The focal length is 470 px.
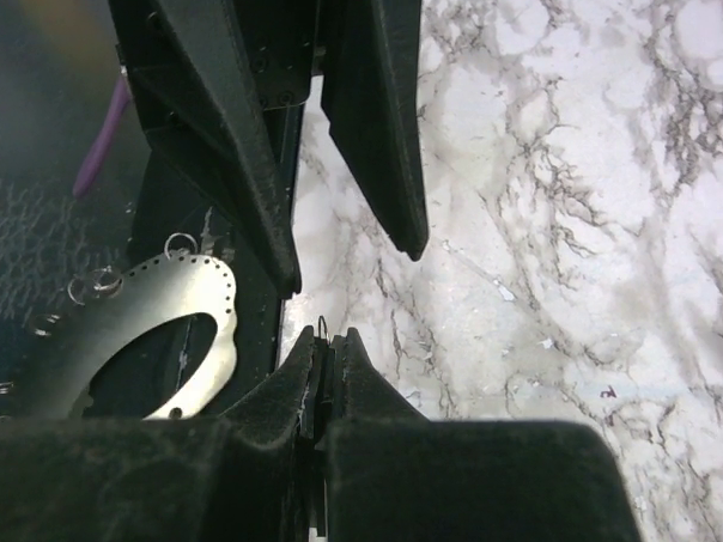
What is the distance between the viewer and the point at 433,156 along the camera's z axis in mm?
376

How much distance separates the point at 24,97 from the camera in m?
0.444

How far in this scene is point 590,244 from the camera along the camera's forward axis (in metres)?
0.332

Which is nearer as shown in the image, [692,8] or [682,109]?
[682,109]

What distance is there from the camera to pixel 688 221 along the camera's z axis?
33.3 centimetres

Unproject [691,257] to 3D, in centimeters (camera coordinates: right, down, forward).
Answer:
(22.7, -0.9, 32.2)

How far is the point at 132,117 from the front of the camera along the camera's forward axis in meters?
0.420

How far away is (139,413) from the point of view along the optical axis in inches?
11.90

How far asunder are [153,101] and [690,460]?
0.325m

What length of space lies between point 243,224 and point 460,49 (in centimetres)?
36.8

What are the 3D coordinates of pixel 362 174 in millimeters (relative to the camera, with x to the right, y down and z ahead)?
(0, -31, 152)

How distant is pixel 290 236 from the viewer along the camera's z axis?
119 mm

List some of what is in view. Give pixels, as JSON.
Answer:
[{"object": "flat perforated keyring", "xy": [175, 292]}]

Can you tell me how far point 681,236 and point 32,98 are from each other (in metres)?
0.568

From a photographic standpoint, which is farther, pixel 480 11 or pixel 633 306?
pixel 480 11

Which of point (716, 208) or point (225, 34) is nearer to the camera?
point (225, 34)

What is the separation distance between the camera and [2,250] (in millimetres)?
367

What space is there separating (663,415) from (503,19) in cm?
36.3
